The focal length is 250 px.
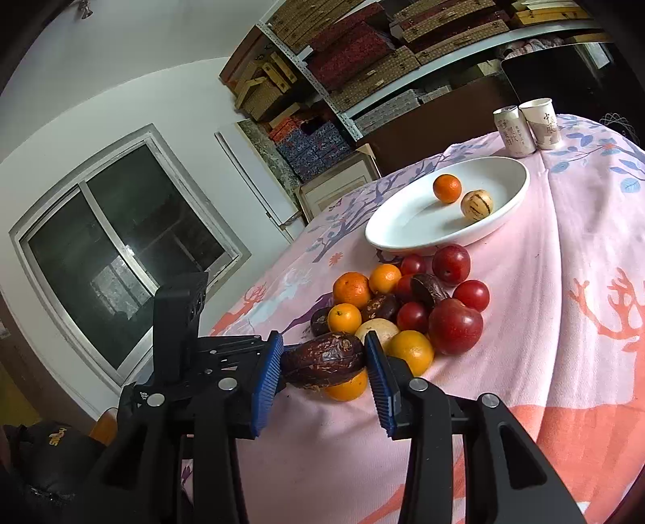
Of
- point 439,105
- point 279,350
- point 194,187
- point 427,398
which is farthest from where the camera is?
point 194,187

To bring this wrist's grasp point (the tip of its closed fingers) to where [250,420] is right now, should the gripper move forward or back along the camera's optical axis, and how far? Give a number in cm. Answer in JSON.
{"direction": "back", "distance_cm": 6.6}

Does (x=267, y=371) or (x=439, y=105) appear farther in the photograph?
(x=439, y=105)

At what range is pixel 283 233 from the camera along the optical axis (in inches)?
65.92

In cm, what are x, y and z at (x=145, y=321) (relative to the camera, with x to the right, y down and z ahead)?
(-101.8, 26.2, 112.7)

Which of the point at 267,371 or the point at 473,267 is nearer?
the point at 267,371

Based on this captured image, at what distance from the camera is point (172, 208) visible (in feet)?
4.213

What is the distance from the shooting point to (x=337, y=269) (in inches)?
16.03

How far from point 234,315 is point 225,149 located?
1386 millimetres

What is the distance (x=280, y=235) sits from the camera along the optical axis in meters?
1.658

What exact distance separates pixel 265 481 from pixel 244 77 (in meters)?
1.970

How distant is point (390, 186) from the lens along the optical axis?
605mm

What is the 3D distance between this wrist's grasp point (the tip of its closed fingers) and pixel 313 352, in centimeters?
2.4

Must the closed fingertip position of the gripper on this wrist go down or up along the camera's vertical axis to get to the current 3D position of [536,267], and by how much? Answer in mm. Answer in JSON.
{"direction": "up", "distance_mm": 43}

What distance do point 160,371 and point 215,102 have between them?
1959 millimetres

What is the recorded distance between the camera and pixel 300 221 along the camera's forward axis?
176.9 cm

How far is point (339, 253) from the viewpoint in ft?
1.490

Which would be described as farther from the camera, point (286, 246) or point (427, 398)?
point (286, 246)

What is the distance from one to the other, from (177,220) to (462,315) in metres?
1.567

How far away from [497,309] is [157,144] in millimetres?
1783

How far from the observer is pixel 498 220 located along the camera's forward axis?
7.66 inches

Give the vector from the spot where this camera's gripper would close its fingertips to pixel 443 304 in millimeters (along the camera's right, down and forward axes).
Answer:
(82, -16, 29)

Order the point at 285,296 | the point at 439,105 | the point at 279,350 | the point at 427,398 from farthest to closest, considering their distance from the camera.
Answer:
the point at 439,105
the point at 285,296
the point at 279,350
the point at 427,398

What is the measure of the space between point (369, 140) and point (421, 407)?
140.5 centimetres

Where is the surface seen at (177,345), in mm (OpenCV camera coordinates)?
(-107, 52, 154)

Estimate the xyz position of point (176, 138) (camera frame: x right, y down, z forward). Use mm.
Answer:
(-956, -881, 1221)

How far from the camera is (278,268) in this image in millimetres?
601
